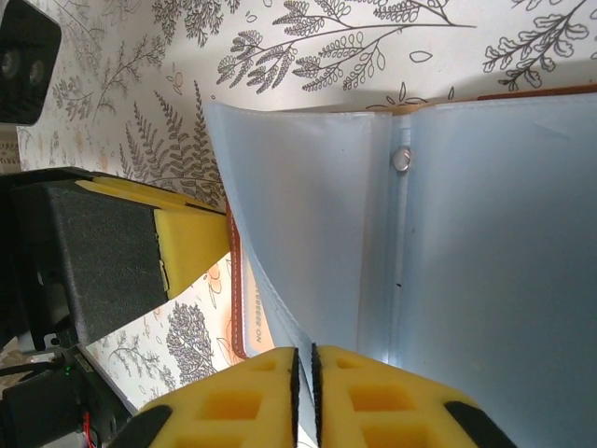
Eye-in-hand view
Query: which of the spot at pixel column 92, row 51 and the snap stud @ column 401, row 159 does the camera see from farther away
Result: spot at pixel column 92, row 51
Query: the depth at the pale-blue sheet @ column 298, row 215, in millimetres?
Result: 122
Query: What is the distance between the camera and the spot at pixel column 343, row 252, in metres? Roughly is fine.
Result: 0.12
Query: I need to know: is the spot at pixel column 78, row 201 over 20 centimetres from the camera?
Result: No
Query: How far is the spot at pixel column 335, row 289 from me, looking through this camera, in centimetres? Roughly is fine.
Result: 12
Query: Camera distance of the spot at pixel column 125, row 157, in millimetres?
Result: 247
